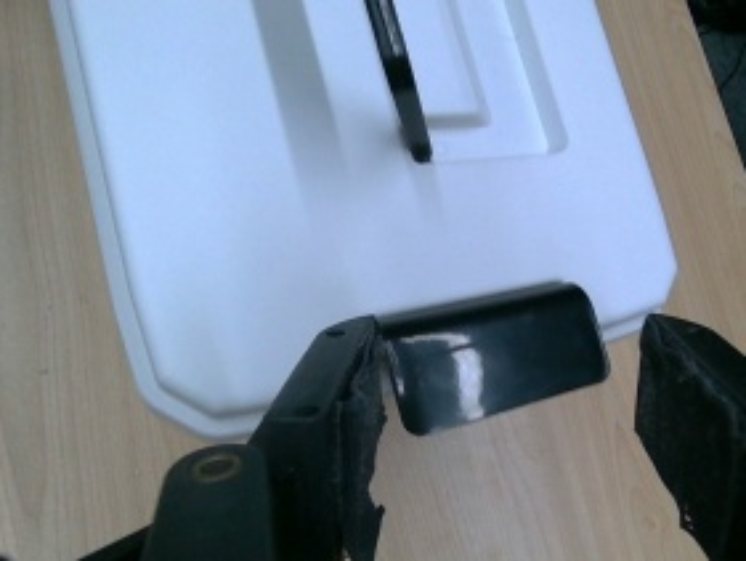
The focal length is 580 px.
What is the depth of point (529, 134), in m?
0.201
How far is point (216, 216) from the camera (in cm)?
15.2
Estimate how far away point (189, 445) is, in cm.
26.7
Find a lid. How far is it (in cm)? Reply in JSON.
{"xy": [229, 171], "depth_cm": 15.5}
